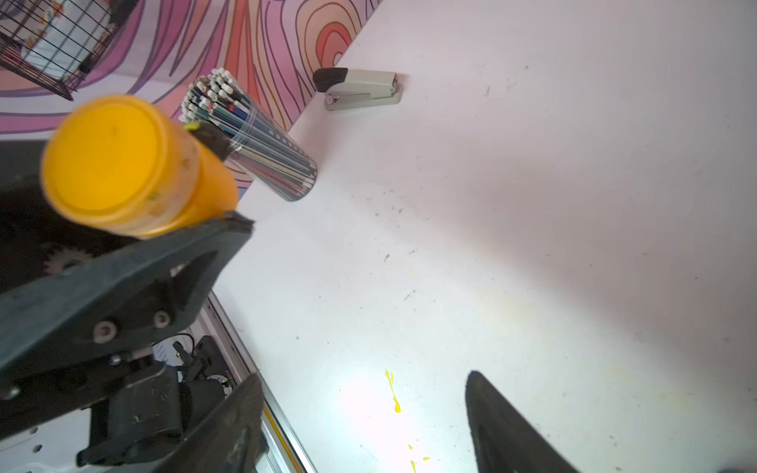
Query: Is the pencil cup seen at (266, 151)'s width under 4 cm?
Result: No.
